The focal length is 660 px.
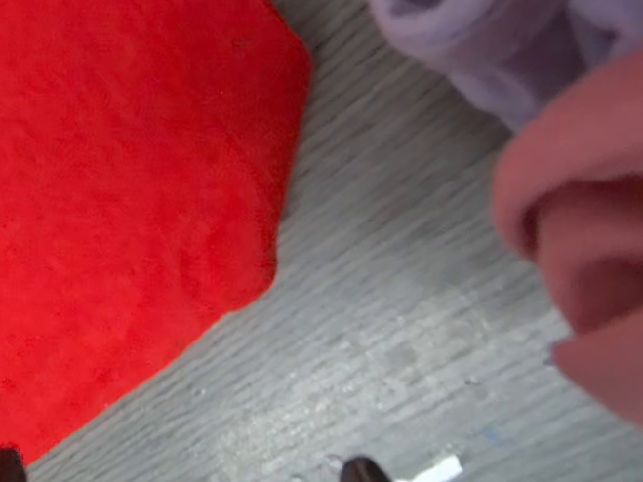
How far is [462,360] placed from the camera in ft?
0.46

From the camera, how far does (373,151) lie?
0.12 m

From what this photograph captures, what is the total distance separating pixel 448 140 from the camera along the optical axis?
12.2 cm

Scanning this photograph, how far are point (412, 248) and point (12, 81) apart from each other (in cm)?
9.0

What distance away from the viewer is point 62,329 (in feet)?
0.51

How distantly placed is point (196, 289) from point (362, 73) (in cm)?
5.6

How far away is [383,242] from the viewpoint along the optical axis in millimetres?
132

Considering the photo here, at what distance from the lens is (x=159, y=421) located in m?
0.16

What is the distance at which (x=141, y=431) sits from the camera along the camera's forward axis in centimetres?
16.3

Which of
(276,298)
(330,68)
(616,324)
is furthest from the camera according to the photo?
(276,298)

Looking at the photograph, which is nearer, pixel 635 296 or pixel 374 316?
pixel 635 296

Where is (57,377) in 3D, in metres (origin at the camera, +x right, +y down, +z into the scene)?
(-0.065, 0.031, 0.161)

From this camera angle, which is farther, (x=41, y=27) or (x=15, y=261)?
(x=15, y=261)

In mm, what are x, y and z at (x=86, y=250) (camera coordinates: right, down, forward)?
(-54, 2, 145)

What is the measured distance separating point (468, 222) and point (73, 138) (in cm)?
8.1

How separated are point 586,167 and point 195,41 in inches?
2.86

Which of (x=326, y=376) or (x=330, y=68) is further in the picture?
(x=326, y=376)

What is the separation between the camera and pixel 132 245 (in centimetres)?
14.1

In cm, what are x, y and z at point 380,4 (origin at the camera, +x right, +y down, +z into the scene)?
(0.8, -3.1, 9.2)

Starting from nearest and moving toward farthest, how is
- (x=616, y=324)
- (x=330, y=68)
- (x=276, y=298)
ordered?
(x=616, y=324) < (x=330, y=68) < (x=276, y=298)

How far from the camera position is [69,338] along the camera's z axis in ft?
0.51

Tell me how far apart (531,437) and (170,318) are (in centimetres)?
7.4
